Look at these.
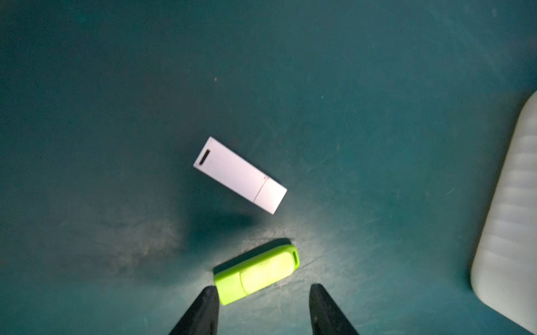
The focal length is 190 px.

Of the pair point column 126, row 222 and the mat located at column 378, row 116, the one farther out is the mat located at column 378, row 116.
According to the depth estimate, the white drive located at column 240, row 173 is 0.112 m from the camera.
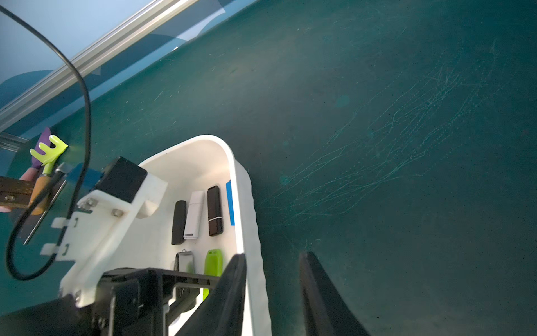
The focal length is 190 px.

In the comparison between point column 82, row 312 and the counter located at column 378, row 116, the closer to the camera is point column 82, row 312.
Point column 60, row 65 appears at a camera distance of 0.457 m.
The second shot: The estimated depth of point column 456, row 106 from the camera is 0.194 m.
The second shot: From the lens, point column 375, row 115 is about 0.221 m away.
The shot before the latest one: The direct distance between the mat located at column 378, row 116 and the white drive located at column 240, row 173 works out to 0.109 m.
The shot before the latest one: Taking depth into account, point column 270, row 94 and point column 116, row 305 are 0.146 m apart.
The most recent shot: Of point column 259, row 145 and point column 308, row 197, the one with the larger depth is point column 259, row 145.
